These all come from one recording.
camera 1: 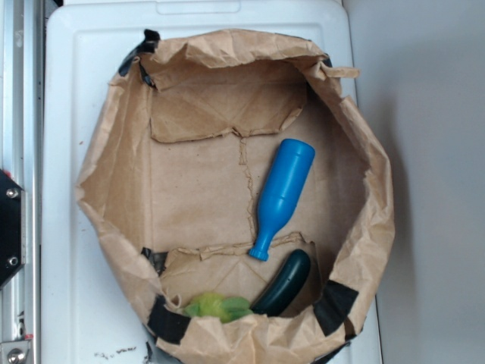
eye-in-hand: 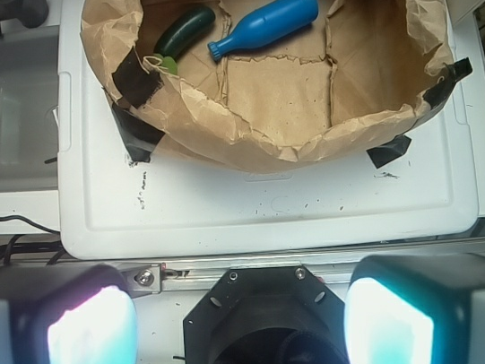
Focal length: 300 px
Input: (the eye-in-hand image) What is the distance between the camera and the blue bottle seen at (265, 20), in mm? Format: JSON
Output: {"result_mm": 266}
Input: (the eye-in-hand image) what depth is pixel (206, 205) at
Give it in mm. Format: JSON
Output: {"result_mm": 277}
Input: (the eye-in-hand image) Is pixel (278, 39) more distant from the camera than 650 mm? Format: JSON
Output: {"result": false}
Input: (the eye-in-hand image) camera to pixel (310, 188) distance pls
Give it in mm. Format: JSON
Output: {"result_mm": 278}
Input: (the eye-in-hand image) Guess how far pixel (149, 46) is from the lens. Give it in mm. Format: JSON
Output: {"result_mm": 285}
